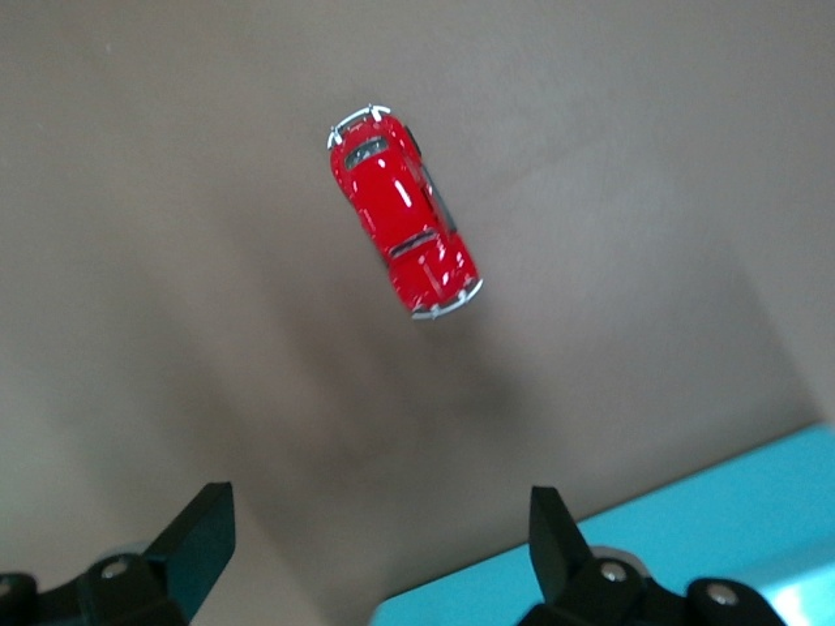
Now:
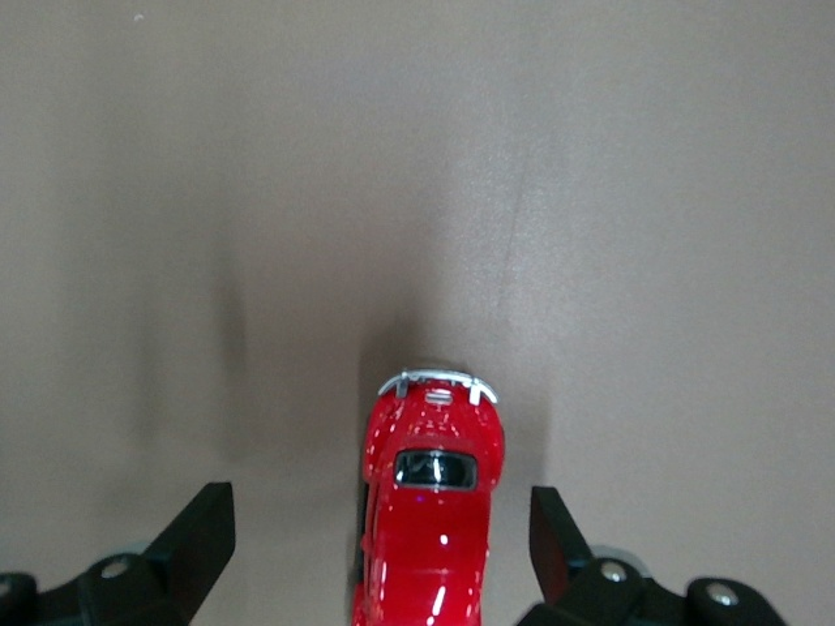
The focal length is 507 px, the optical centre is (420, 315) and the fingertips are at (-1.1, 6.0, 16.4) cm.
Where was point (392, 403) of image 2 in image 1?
[336, 149]
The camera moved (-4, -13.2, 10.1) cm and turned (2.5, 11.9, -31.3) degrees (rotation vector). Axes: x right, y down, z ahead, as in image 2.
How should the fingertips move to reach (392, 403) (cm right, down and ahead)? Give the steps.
Same point in image 1: (336, 149)
Lens distortion: small
Without the rotation = (336, 149) rotated by (-2.5, -11.9, 31.3) degrees = (328, 118)
Parallax in y = 118 - 403 = -285 px
Pixels from centre = 118 - 315 = -197 px
Depth = (focal length · move down - pixels from centre · move ahead) / parallax = (507 · (-13.2) - (-197) · 10.1) / (-285) = (-6692.4 - (-1989.7)) / (-285) = -4702.7 / (-285) = 16.5 cm
Right of the camera = (x - centre x) · depth / focal length = (392 - 420) · 16.5 / 507 = -0.9 cm
Down from the camera = (y - centre y) · depth / focal length = (403 - 315) · 16.5 / 507 = 2.9 cm
From the fingertips = (right, down, depth) - fingertips = (-0.9, 2.9, 16.5) - (-1.1, 6.0, 16.4) = (0.2, -3.1, 0.1) cm
Would closing now pinch that exact spot? no
